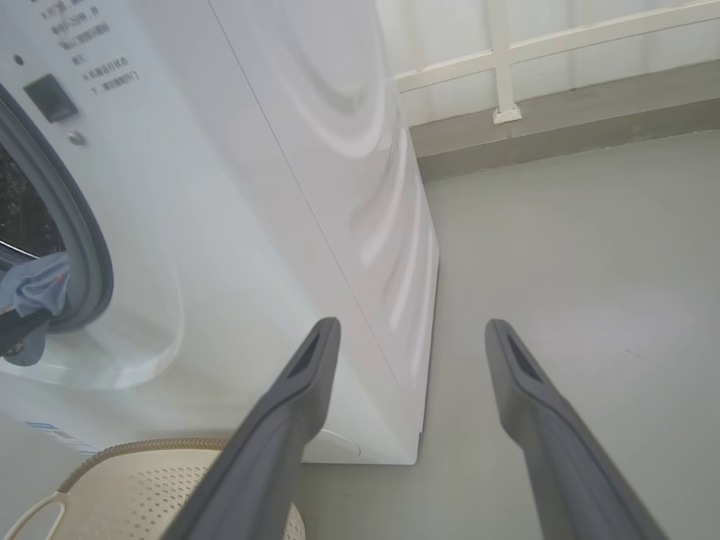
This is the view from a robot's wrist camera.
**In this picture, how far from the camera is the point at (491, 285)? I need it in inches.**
Roughly 25.4 in.

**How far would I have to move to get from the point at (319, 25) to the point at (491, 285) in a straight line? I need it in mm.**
Around 476 mm.

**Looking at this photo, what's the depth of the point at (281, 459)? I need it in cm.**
Depth: 6.8 cm.

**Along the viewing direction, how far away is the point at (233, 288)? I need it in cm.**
Depth: 26.6 cm.

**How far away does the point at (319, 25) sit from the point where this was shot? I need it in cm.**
I'd say 33.1 cm.

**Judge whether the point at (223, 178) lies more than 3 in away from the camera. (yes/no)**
yes

